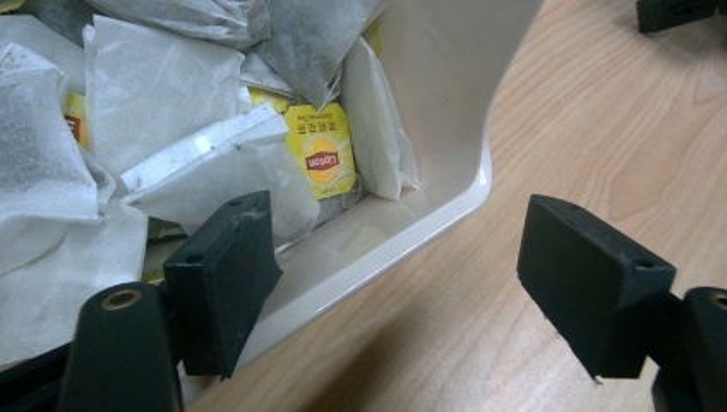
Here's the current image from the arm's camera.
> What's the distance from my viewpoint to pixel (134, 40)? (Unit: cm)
The depth is 8.9 cm.
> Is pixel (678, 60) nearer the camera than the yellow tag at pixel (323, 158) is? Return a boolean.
False
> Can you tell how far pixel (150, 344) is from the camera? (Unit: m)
About 0.053 m.
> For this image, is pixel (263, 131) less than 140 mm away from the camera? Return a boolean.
True
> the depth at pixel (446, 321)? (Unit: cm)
Its depth is about 14.3 cm.
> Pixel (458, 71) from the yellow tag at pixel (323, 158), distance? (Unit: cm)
Close to 5.2 cm.
